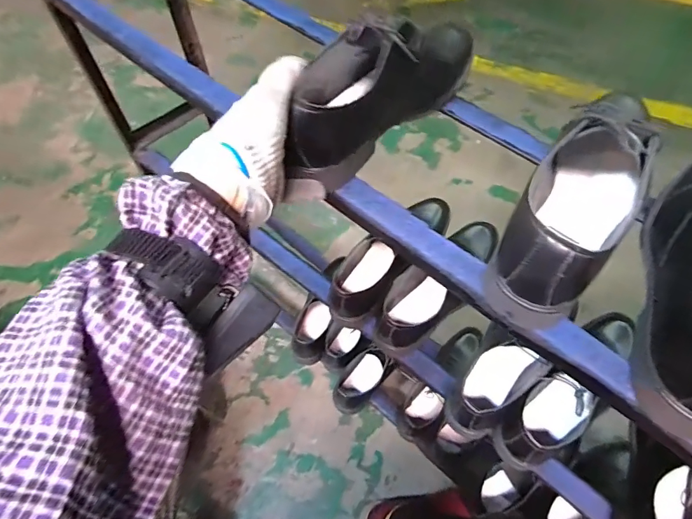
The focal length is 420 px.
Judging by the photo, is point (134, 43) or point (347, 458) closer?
point (134, 43)

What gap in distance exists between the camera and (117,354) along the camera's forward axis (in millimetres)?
215

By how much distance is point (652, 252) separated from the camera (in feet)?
1.076

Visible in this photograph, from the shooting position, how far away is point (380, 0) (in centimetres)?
214.4

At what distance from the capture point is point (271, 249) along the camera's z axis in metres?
0.744

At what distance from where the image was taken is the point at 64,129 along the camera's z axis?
5.077ft

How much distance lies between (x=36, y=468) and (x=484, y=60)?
197.5 cm

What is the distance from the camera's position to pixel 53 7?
2.090ft

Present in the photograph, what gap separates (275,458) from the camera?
945mm

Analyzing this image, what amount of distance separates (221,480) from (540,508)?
0.650 meters

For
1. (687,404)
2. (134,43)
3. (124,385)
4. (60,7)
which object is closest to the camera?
(124,385)

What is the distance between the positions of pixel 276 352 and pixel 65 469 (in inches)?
35.62

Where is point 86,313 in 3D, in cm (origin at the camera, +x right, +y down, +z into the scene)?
(-12.4, 2.6, 21.7)

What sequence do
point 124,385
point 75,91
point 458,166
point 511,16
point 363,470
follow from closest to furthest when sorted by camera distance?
1. point 124,385
2. point 363,470
3. point 458,166
4. point 75,91
5. point 511,16

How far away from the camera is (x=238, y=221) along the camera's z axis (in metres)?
0.298

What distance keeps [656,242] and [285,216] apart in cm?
109.6

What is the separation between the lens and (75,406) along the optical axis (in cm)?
19.4

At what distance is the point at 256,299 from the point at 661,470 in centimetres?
49.6

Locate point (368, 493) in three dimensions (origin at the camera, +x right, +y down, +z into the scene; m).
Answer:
(0.051, 0.499, 0.897)

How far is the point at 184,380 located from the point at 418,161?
1.280 metres

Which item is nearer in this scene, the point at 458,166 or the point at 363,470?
the point at 363,470

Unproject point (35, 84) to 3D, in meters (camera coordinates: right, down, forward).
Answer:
(-1.138, -0.645, 1.679)

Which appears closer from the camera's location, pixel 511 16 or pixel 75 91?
pixel 75 91
